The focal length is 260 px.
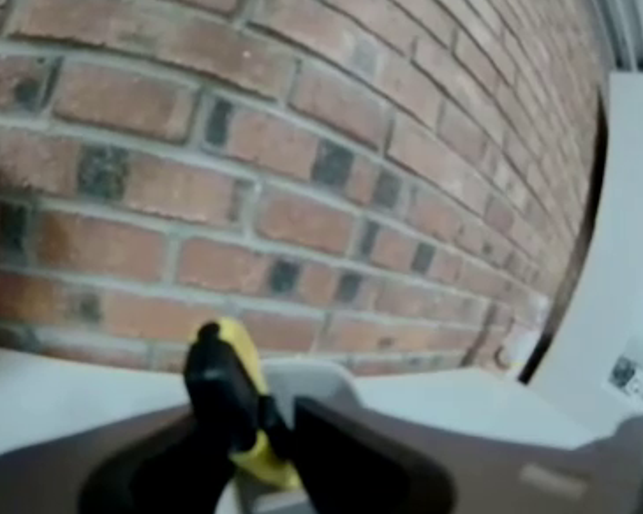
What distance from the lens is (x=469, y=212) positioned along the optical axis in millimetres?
390

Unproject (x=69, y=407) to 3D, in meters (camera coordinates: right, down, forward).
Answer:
(-0.176, 0.111, 0.119)

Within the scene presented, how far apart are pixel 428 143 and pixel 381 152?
0.078 meters

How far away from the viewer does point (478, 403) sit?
37.1 cm

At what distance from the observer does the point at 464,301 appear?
45.9 cm

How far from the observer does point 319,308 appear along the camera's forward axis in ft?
0.957

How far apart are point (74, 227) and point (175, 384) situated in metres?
0.161

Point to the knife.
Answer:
(231, 391)

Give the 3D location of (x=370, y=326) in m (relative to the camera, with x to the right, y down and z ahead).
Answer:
(0.066, 0.089, 0.344)

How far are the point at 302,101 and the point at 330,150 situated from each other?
0.052 metres

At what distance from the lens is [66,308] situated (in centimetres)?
15.5

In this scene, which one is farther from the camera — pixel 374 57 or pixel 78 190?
pixel 374 57

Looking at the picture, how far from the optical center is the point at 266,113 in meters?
0.205

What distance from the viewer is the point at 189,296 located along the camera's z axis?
0.213 metres

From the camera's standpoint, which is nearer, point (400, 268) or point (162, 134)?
point (162, 134)

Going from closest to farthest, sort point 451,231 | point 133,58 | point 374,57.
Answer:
point 133,58 → point 374,57 → point 451,231

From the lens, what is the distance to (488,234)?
44.0 centimetres
